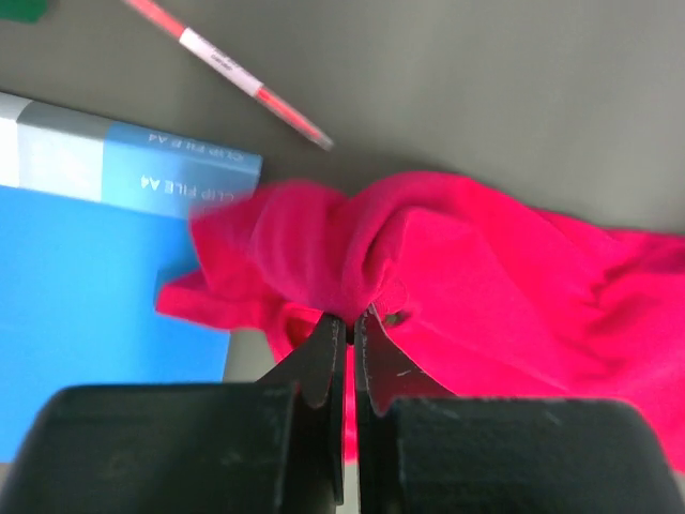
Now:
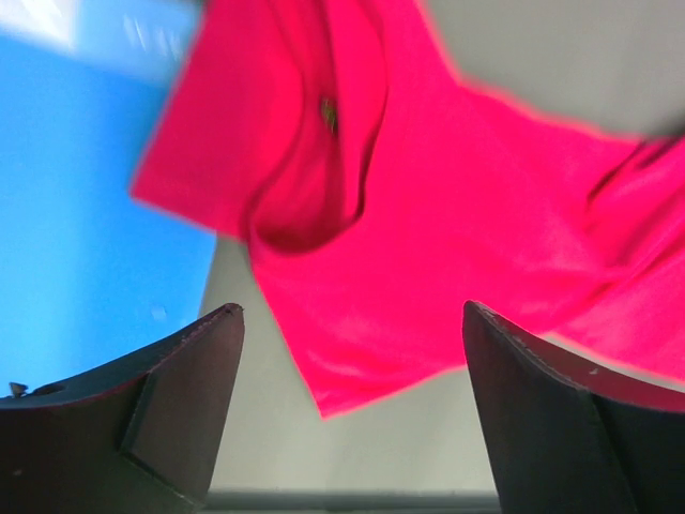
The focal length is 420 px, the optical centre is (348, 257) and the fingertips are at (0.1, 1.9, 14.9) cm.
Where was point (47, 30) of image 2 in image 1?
[78, 185]
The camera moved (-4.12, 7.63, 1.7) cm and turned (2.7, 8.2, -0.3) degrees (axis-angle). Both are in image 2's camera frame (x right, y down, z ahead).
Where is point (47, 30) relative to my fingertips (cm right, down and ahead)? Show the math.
In image 1: (78, 185)
Lens distortion: small
With the camera's turn undone = (78, 185) rotated by (-2.7, -8.2, 0.3) degrees = (-13, 197)
Disparity in y = 197 - 30 = 167 px
Pixels from centre = 197 - 257 = -60 px
Depth = (focal length · move down - pixels from centre · move ahead) / disparity = (420 · 7.63 - (-60) · 1.7) / 167 = (3204.6 - (-102)) / 167 = 3306.6 / 167 = 19.8 cm
Right of the camera ≈ -14.4 cm
Down from the camera ≈ -10.9 cm
From the fingertips = (right, down, depth) - fingertips = (-14.4, -10.9, 19.8) - (0.1, 1.9, 14.9) = (-14.5, -12.8, 4.9) cm
Would closing now pinch that exact spot? no
